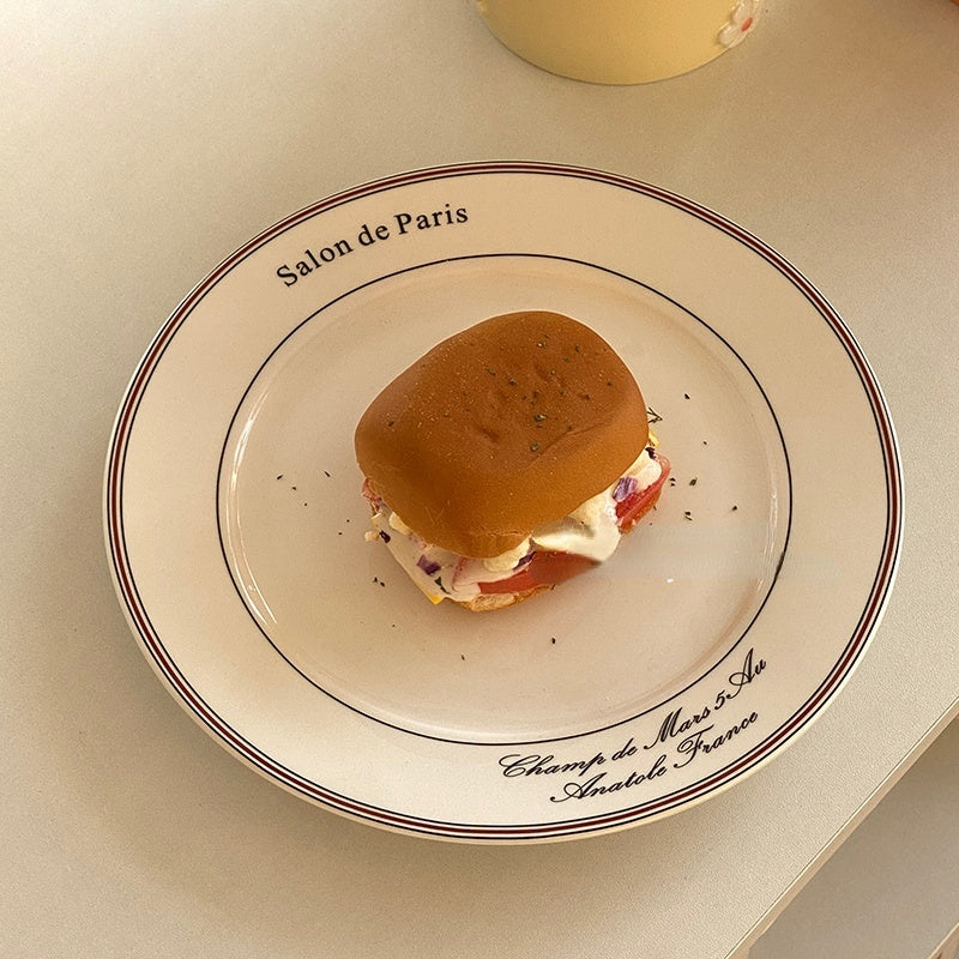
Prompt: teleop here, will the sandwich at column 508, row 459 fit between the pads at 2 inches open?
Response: no

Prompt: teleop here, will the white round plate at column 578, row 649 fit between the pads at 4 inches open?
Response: no

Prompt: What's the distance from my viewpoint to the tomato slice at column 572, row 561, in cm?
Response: 47.4

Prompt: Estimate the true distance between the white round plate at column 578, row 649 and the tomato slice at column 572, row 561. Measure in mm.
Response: 24

